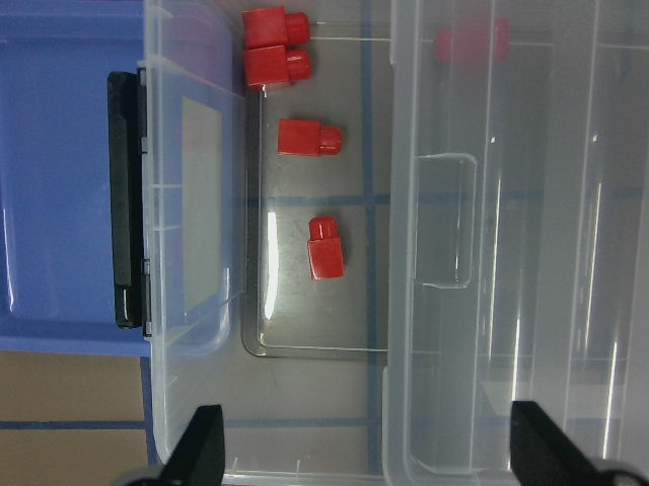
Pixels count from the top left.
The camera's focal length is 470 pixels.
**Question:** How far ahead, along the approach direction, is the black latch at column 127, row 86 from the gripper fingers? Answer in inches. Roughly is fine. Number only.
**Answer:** 7

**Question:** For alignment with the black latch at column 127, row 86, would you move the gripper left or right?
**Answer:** left

